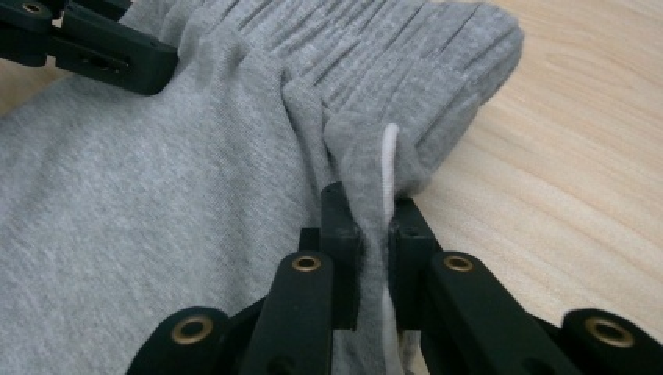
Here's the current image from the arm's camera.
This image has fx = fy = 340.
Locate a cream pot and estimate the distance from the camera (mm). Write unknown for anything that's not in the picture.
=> unknown
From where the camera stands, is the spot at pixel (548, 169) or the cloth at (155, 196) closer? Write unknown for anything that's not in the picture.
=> the cloth at (155, 196)
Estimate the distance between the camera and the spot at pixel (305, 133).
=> around 116 millimeters
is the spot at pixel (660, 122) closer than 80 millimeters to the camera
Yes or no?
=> no
